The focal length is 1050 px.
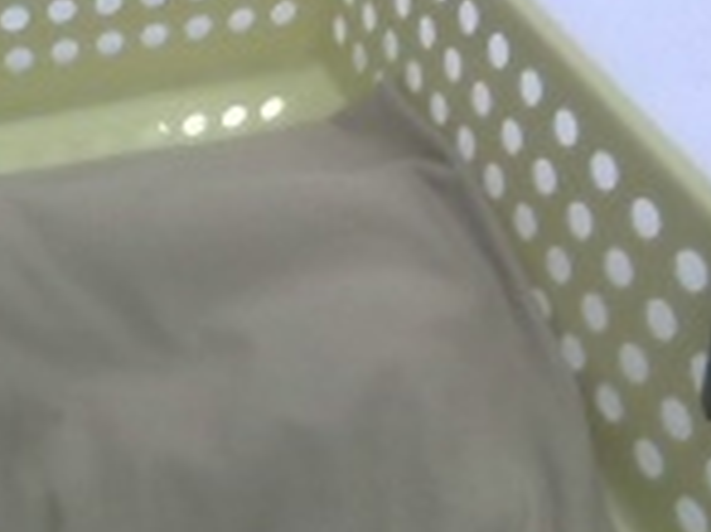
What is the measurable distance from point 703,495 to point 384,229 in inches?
3.62

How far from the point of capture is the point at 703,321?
0.753 feet

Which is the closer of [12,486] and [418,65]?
[12,486]

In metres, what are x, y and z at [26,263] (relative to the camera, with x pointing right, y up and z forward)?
(-0.081, 0.000, 0.252)

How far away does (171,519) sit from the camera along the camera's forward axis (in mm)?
213

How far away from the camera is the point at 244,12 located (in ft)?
1.111

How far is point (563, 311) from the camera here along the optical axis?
0.270 m

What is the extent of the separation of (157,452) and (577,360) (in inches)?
4.14

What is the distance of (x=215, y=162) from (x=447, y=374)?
0.306 feet

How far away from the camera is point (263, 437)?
0.228 m

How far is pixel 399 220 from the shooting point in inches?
10.99

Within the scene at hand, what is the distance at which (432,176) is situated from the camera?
0.292 meters

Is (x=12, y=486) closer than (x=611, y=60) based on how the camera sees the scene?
Yes

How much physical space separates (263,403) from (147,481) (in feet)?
0.103

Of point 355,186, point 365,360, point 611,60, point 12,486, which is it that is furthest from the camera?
point 611,60

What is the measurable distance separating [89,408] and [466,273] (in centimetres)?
10.0

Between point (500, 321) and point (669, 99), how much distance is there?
15.3 centimetres

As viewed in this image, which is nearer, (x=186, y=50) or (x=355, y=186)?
(x=355, y=186)

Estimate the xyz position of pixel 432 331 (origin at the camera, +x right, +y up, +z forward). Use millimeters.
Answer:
(17, -15, 257)

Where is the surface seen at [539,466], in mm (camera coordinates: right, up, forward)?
(38, -43, 247)

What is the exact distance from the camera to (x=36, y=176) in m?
0.289

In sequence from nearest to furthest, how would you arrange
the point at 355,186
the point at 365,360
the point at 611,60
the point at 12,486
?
the point at 12,486, the point at 365,360, the point at 355,186, the point at 611,60

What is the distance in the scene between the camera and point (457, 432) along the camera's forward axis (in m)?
0.242
